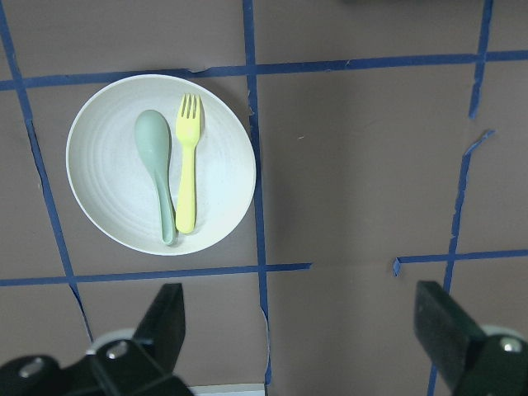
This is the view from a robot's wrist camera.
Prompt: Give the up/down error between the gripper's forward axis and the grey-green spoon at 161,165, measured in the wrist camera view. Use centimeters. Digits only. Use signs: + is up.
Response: 1.8

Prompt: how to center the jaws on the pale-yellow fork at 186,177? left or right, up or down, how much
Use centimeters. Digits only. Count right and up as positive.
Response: [-10.9, 0.4]

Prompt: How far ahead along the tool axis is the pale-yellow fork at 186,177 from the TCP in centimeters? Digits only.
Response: 26.7

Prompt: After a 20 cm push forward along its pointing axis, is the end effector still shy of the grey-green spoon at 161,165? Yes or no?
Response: Yes

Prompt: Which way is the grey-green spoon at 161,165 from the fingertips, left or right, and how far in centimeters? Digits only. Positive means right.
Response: -13.5

